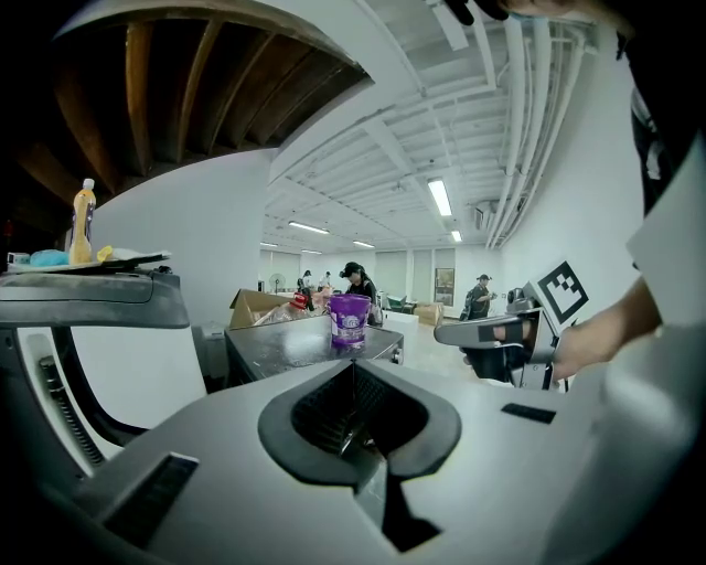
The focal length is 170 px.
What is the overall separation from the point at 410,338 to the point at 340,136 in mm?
3318

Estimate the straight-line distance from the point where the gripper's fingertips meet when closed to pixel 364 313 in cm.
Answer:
50.2

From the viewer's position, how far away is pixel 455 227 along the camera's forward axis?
3.816 meters

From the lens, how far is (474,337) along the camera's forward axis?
0.157 metres

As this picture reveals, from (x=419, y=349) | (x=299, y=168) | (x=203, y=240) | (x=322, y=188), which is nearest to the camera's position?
(x=203, y=240)

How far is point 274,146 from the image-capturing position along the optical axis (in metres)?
1.418

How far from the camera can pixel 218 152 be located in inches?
39.73

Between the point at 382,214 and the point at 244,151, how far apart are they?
10.064 ft

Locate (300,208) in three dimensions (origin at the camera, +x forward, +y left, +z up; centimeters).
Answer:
(341.4, 114.2, 159.4)

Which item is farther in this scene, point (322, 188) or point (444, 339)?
point (322, 188)

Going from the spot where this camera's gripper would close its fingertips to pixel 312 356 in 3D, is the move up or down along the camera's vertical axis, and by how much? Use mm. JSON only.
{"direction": "down", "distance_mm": 178}

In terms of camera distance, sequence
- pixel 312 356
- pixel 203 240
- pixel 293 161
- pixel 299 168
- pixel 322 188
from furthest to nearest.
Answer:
1. pixel 322 188
2. pixel 299 168
3. pixel 293 161
4. pixel 203 240
5. pixel 312 356

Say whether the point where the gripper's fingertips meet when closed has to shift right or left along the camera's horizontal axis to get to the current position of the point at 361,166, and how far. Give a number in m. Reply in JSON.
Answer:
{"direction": "right", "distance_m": 0.113}

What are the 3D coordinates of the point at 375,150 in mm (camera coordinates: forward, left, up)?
(1689, -276, 1553)

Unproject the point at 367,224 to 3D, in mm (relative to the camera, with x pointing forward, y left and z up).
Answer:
(4306, -411, 1490)

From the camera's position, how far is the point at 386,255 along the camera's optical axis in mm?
5063

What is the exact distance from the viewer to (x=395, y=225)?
430.9 cm

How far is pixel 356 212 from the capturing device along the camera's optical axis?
3.648 m

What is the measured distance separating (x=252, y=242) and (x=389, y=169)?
6.600 ft

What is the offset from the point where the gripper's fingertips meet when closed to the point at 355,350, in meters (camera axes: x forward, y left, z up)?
(0.429, -0.003, -0.185)

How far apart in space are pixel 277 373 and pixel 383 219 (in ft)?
13.438

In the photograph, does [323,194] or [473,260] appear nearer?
[323,194]

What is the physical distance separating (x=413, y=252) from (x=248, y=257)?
14.804 ft

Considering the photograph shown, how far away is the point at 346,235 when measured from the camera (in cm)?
480.0

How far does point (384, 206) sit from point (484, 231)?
8.964ft

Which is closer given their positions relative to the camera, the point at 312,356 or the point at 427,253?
the point at 312,356

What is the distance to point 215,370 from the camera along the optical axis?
0.848 meters
